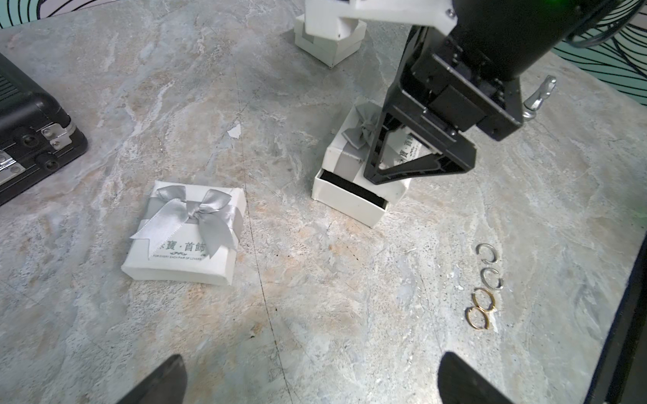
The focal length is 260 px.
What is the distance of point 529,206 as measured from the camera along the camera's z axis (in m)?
0.311

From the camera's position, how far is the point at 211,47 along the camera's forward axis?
37.0 centimetres

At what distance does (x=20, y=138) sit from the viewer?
200 mm

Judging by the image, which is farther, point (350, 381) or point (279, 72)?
point (279, 72)

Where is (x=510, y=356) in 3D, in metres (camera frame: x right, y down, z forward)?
(0.160, 0.125, 0.223)

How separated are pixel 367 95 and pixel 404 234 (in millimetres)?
195

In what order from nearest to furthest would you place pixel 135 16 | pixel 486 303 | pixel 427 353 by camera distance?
pixel 427 353 < pixel 486 303 < pixel 135 16

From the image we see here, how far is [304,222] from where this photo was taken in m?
0.256

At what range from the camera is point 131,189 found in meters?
0.247

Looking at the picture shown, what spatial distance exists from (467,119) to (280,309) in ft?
0.606

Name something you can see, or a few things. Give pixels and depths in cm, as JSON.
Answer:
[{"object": "counter", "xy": [308, 299], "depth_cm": 22.1}, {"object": "white bow-topped cardboard lid", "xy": [343, 155], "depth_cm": 23.0}]

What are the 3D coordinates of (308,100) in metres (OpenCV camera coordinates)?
(-0.020, -0.124, 0.343)

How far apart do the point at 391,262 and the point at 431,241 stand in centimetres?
5.1

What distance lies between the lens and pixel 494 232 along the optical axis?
28.5cm

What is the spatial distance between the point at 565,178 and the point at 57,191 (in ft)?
1.885

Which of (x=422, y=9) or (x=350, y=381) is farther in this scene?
(x=350, y=381)

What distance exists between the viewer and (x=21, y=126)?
0.201 m

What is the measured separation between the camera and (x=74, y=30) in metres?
0.349
